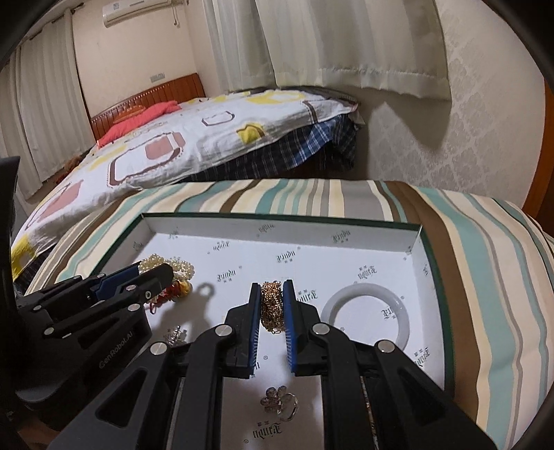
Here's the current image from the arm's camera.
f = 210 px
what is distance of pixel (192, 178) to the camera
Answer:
54.5 cm
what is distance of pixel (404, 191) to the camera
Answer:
26.1 cm
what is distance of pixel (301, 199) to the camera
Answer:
25.3 cm
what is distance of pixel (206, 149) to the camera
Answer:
54.9 cm
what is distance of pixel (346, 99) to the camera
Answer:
66.7 cm
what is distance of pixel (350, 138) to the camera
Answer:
77.2 cm
